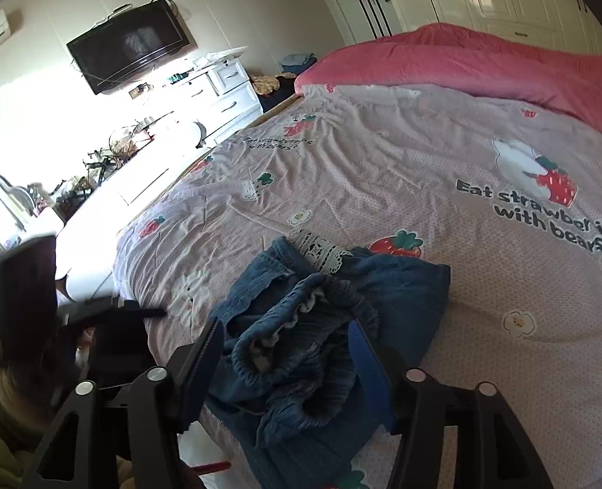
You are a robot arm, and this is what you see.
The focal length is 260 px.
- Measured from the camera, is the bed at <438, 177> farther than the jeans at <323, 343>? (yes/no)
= yes
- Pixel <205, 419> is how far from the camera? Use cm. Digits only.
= 22.6
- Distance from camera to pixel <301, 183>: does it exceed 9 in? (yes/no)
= yes
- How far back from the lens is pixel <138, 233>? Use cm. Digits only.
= 54.7
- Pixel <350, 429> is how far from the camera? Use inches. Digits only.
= 6.1
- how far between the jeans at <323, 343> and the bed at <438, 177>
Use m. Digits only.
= 0.285
